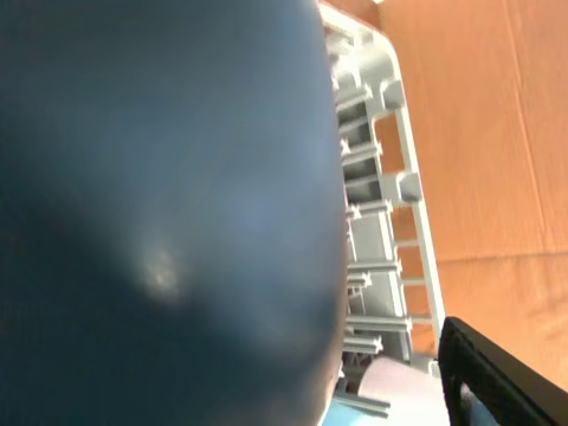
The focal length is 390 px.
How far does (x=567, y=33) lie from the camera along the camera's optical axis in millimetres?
413

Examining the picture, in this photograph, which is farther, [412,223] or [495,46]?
[495,46]

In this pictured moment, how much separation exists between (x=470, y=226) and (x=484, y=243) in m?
0.028

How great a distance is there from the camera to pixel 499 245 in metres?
0.487

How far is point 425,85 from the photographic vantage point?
53.7cm

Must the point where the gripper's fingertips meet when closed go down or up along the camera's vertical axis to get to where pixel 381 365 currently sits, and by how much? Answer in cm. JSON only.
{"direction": "down", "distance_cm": 10.8}

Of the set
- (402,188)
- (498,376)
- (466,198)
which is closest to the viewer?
(498,376)

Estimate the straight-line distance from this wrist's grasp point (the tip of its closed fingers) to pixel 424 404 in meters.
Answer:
0.295

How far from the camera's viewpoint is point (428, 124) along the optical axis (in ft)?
1.765

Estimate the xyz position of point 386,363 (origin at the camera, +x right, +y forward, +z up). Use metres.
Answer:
(0.097, 0.356, -0.142)

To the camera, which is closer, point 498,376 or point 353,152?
point 498,376

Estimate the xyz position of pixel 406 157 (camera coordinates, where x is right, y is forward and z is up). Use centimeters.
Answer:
(12.1, 37.2, 5.4)

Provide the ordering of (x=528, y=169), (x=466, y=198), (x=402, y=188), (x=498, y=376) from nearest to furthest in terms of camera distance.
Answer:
1. (x=498, y=376)
2. (x=402, y=188)
3. (x=528, y=169)
4. (x=466, y=198)

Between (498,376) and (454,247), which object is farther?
(454,247)

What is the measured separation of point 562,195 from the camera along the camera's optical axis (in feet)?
1.413

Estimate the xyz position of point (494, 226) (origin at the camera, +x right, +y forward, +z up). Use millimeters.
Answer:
(277, 489, -18)

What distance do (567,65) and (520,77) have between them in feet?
0.161

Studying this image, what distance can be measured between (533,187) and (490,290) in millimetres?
147

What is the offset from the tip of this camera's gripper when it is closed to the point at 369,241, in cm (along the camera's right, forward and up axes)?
(8.5, 30.4, 0.4)

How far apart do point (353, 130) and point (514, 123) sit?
0.718ft

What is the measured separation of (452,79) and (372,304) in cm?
33.0

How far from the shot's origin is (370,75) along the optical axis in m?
0.389

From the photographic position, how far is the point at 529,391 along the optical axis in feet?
0.210

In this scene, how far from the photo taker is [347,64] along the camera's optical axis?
387 mm

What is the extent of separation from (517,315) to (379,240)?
0.246 m

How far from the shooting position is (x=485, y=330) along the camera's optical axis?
0.510 m

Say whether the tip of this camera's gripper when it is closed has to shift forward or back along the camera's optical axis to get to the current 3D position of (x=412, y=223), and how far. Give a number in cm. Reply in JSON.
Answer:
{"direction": "forward", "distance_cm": 28.9}
